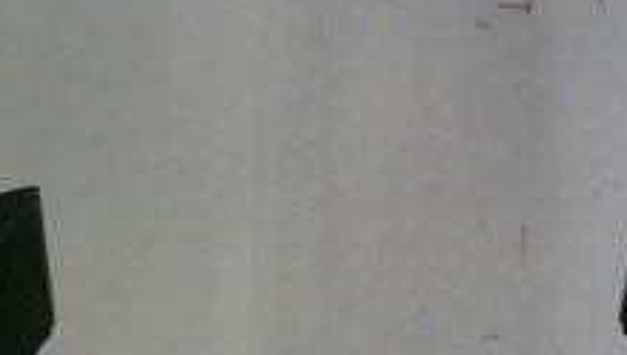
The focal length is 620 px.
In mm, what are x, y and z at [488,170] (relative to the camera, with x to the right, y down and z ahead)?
(70, -3, 257)

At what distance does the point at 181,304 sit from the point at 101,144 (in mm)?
71

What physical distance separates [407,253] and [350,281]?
0.026 metres

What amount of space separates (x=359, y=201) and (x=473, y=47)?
7.9 cm

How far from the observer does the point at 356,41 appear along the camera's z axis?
25.4 cm

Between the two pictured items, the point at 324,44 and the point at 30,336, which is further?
the point at 324,44

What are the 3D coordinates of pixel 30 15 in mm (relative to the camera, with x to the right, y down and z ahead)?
(-114, -65, 243)

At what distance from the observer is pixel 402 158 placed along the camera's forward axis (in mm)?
254

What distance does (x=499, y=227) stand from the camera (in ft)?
0.842

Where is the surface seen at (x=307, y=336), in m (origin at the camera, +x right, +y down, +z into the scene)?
(-0.003, 0.063, 0.248)

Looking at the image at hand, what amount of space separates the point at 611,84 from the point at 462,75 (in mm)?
62

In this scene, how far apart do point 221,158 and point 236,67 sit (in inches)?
1.47

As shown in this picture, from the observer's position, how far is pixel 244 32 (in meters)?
0.250

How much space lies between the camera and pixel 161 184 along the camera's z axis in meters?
0.246

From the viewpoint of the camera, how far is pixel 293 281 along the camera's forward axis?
0.249 meters

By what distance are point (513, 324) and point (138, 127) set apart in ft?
0.559

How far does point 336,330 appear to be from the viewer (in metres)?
0.250

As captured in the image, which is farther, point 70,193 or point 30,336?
point 70,193

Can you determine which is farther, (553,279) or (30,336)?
(553,279)

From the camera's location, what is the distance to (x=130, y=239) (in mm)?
244

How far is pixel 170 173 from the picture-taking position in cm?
24.6
